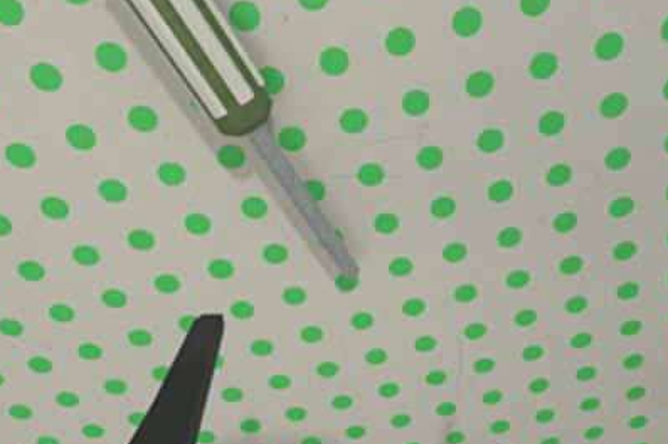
What's the horizontal offset of the screwdriver from the tool tip in this view?
6.4 cm to the left
Estimate the left/right move needed to align the gripper with the point at (249,293).
6.2 cm to the left
how far forward along the gripper's axis is the screwdriver relative to the finger tips
Approx. 8.7 cm
